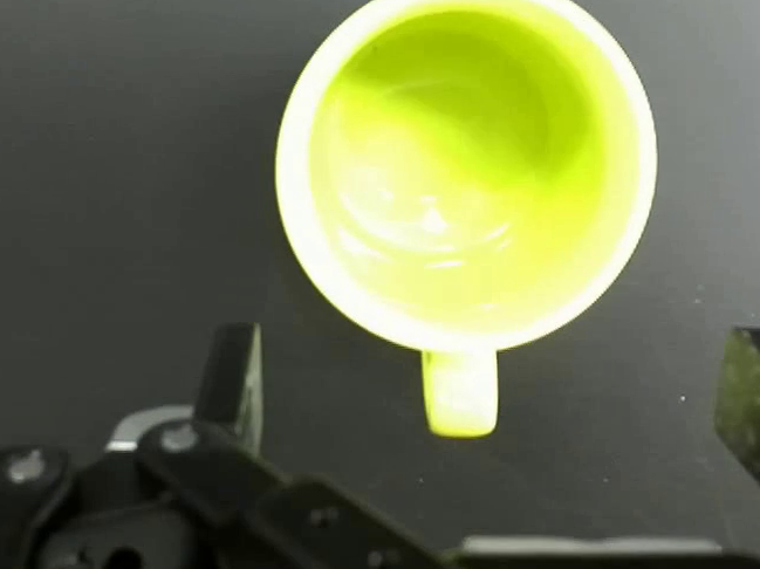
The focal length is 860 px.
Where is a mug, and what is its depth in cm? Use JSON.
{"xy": [467, 164], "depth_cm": 28.7}
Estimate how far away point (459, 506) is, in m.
0.315
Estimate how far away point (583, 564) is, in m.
0.094
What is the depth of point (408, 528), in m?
0.318
